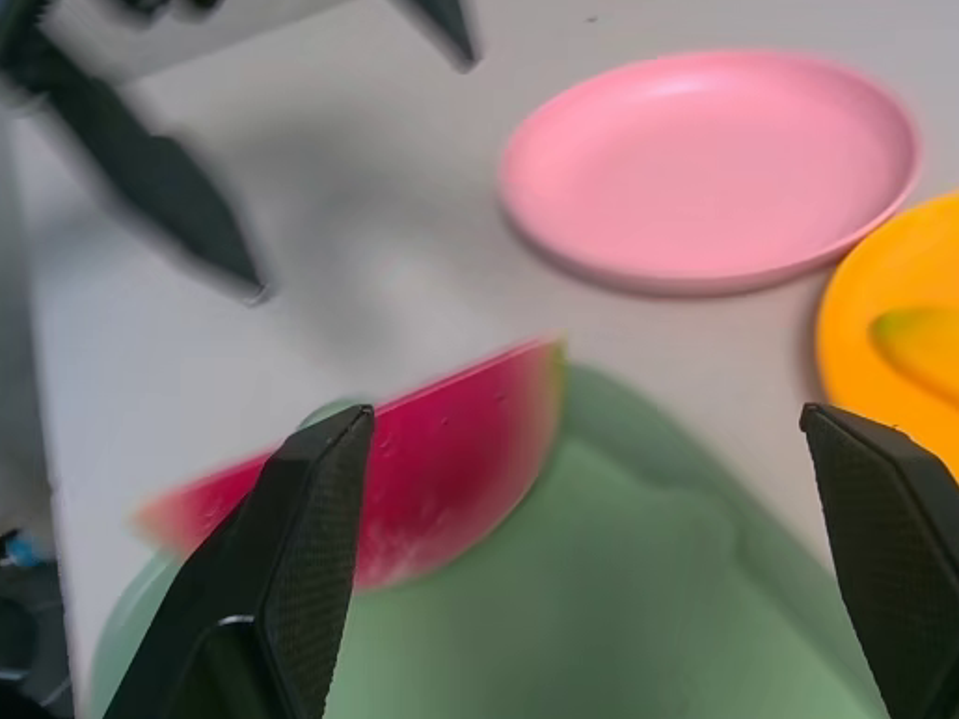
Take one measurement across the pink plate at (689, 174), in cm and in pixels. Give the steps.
Real size ~ 18.8 cm
Endpoints: (501, 196), (918, 149)
Size in the image = sqrt((918 - 501)**2 + (196 - 149)**2) = 420 px
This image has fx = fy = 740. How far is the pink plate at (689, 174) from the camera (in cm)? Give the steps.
Distance = focal length * real size / size in the image = 740 * 18.8 / 420 = 33.1 cm
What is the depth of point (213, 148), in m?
0.47
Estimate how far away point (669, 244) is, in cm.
32.9
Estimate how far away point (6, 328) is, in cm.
93.7
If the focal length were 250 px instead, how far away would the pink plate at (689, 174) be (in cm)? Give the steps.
Distance = focal length * real size / size in the image = 250 * 18.8 / 420 = 11.2 cm
